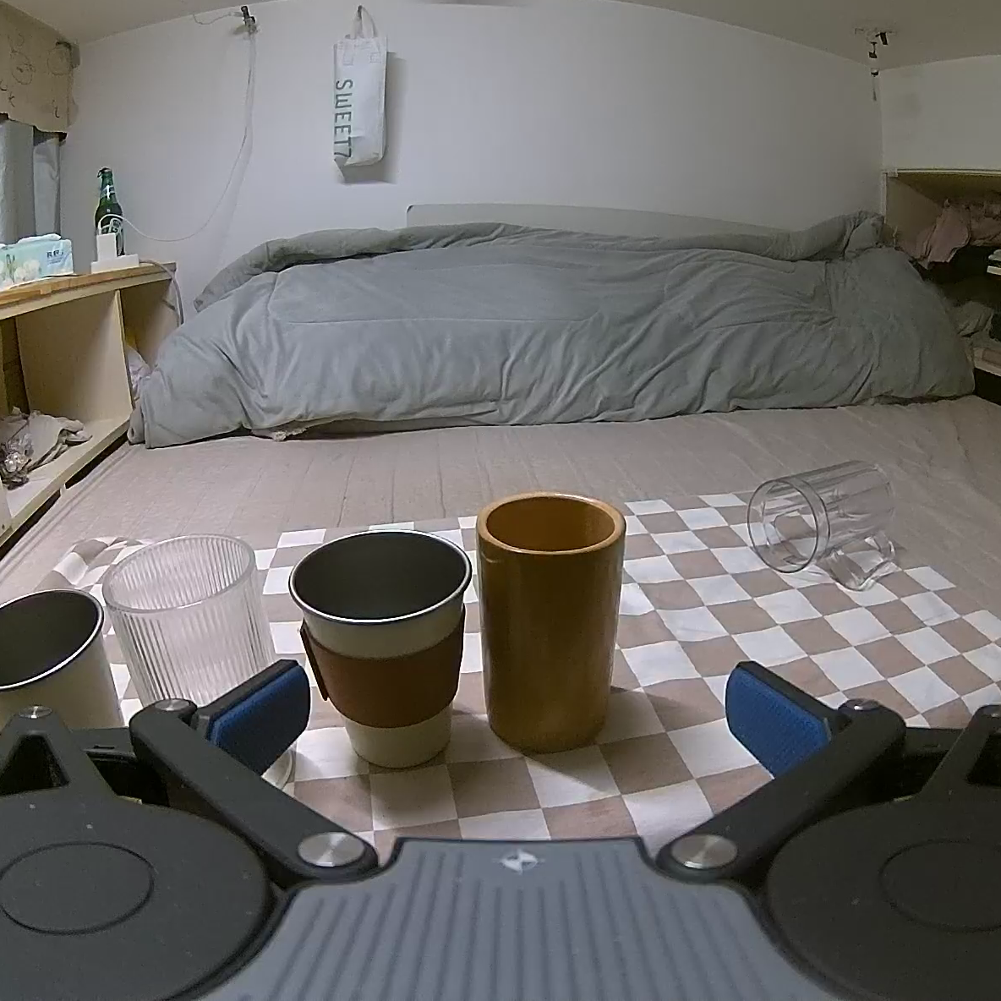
**Moving sideways, through which edge could the small metal cup at column 37, row 648 leave the frame after the shorter trip: right or left? Return JSON.**
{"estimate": "left"}

**Which side of the frame, right or left, would you cut away to lose the mug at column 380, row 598 while keeping the small metal cup at column 37, row 648? Return JSON.**
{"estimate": "right"}

**Which way would a fan aimed from the tall amber cup at column 540, row 659 at the mug push the air, left or right as seen by the camera? Return JSON.**
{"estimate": "left"}

